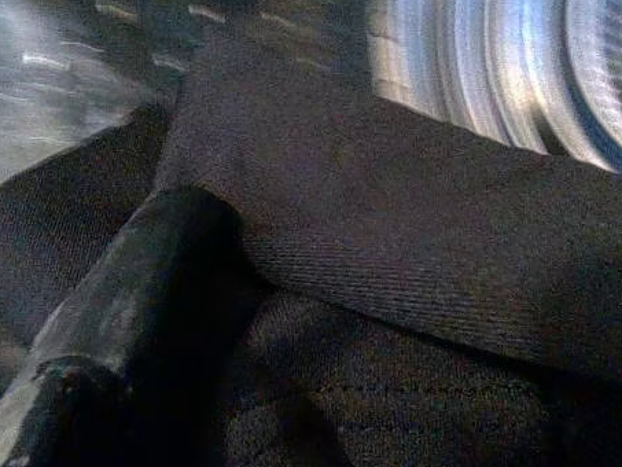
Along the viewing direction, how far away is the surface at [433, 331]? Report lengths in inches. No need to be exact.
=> 3 in.
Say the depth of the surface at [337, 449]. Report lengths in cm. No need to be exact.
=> 7 cm.
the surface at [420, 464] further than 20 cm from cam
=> No.
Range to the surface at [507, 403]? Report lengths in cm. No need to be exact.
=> 8 cm.
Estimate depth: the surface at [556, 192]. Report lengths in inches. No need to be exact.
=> 3 in.
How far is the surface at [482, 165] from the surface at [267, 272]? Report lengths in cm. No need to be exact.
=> 4 cm.
